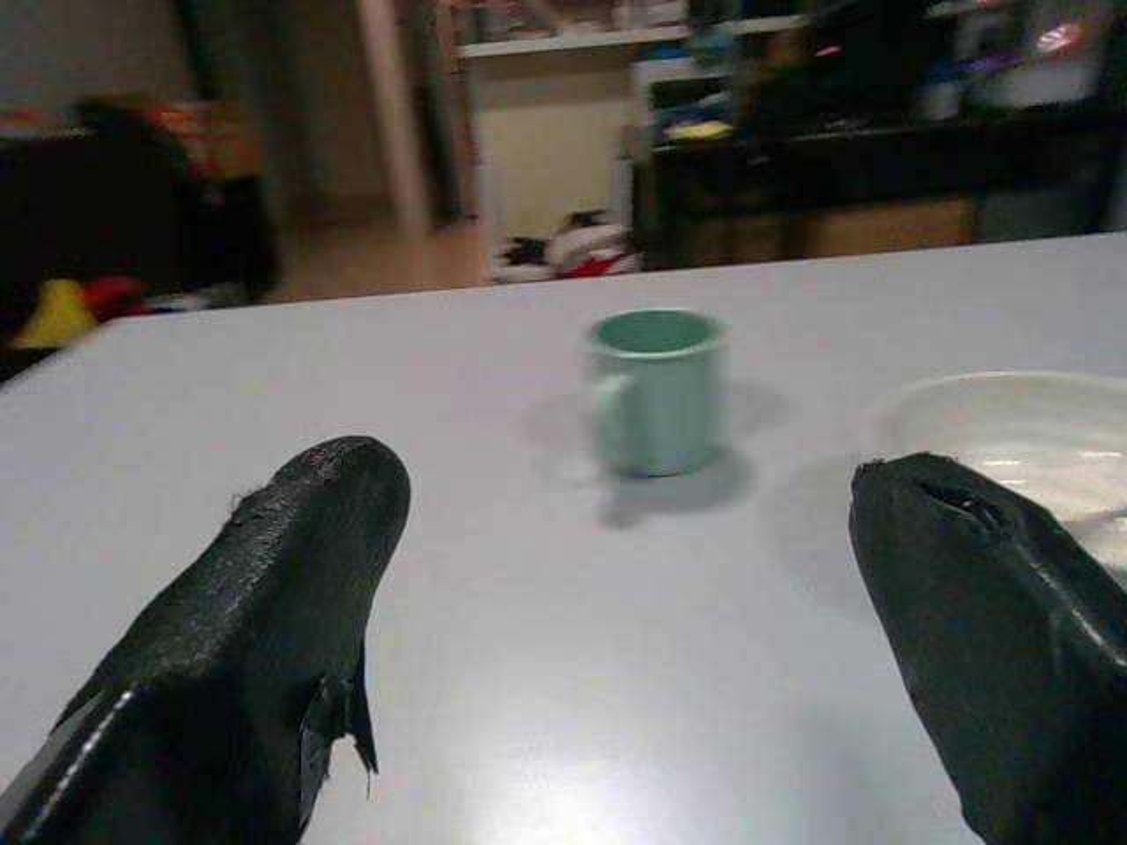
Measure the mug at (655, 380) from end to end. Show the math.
Real size ≈ 10.3 cm
Endpoints: (655, 310), (655, 476)
Size in the image = 476 - 310 = 166 px
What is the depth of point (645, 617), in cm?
31.6
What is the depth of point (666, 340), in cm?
44.3
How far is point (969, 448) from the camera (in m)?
0.358
